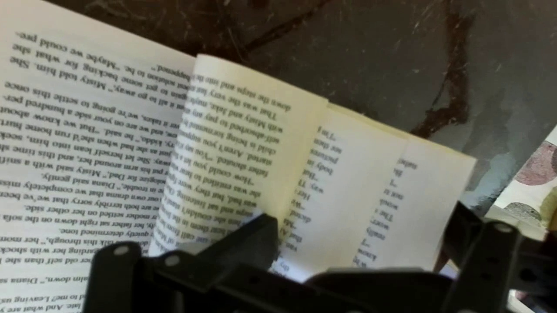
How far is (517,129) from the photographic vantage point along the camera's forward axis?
0.801 feet

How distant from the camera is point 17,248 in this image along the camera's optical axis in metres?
0.14

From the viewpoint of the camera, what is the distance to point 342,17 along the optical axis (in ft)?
0.59

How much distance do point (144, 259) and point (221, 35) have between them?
11.4 centimetres

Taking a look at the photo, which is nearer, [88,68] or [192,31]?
[88,68]

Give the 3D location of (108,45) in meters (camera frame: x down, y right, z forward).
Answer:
(-0.049, -0.074, 0.137)

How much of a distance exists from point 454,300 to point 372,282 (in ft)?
0.07

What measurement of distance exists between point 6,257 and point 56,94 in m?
0.08

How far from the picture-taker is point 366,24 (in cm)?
18.5

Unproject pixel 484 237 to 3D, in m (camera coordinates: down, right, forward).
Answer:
(0.026, 0.068, 0.106)

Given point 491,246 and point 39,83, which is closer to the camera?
point 491,246

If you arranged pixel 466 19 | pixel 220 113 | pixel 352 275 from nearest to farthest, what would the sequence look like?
pixel 352 275
pixel 220 113
pixel 466 19

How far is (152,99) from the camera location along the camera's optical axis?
150 millimetres

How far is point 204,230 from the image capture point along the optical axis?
0.444ft

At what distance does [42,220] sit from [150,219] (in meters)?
0.04

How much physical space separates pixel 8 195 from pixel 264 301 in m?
0.13

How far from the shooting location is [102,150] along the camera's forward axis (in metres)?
0.15

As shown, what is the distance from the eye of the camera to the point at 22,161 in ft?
0.44

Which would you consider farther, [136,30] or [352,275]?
[136,30]

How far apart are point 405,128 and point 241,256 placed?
0.16 metres

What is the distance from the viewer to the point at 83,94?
13.8cm

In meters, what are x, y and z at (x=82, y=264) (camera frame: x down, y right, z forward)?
(0.053, -0.098, 0.158)

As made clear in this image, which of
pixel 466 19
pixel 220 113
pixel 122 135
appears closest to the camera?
pixel 220 113
